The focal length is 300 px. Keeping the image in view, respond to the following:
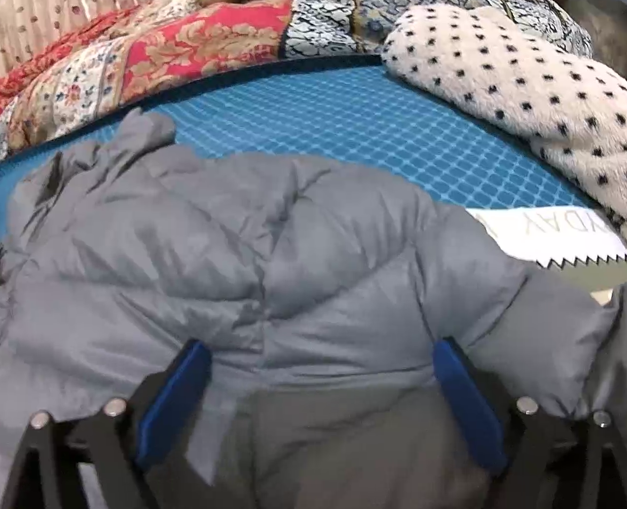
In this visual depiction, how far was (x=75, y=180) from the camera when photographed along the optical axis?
17.5cm

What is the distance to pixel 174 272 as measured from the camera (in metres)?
0.11

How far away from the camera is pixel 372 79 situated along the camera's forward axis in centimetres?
29.0

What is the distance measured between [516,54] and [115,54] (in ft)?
1.53

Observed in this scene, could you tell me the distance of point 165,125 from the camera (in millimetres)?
190

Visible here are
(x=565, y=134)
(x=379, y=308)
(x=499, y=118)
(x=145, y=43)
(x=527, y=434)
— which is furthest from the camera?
(x=145, y=43)

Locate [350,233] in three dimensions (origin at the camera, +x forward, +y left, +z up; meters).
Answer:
(0.117, -0.014, 0.008)

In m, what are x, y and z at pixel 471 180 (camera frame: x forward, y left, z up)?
(0.164, -0.096, 0.046)

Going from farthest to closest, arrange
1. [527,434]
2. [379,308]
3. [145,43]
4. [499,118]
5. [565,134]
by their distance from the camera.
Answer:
[145,43], [499,118], [565,134], [379,308], [527,434]

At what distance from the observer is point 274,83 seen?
31.2 cm

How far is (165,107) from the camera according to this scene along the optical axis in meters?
0.33

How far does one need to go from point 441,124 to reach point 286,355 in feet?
0.69

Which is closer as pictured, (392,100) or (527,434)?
(527,434)

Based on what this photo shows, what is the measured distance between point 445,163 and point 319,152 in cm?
8.4

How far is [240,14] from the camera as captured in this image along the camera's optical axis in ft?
0.94

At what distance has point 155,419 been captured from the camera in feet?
0.22

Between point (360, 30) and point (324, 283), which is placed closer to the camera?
point (324, 283)

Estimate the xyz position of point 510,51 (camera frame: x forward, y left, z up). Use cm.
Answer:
(16.7, -15.8, 17.0)

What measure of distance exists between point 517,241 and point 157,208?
17.7 centimetres

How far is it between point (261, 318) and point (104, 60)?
0.45m

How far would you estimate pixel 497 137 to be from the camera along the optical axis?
0.20m

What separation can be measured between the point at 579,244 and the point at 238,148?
0.24 metres

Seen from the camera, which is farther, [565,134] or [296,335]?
[565,134]
